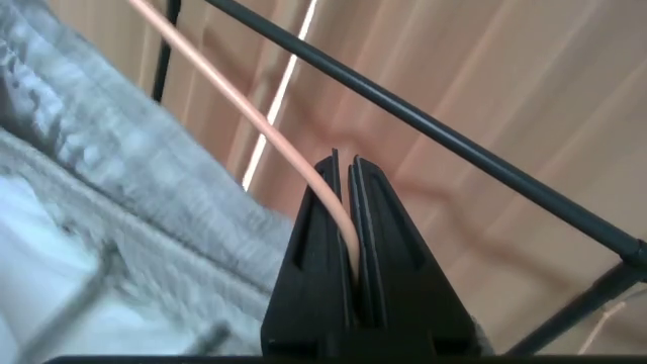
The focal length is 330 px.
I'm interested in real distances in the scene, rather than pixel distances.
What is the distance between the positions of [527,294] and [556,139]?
12.30 inches

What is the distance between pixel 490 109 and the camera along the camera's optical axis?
0.520 metres

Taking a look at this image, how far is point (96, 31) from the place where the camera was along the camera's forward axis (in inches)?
29.18

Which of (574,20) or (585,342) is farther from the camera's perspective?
(585,342)

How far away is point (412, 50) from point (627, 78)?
29.1 centimetres

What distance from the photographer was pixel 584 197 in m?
0.516

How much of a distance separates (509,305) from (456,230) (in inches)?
7.83

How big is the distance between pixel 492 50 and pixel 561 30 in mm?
86

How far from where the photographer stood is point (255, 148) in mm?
729

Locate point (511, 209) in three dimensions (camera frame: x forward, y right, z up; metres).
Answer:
(0.569, 0.330, -0.046)

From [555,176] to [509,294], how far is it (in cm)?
25.7

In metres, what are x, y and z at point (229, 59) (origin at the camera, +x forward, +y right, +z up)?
(0.642, -0.181, 0.245)

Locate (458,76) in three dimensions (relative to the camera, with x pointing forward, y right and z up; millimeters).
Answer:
(515, 216, 170)

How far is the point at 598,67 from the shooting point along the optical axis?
1.467 ft

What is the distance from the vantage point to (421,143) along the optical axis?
1.879 ft

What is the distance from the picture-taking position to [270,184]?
0.761 meters

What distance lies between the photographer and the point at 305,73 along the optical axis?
0.614 m

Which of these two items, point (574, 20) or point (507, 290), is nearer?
point (574, 20)

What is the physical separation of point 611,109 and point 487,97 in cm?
16.2

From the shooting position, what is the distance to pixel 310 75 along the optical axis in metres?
0.611
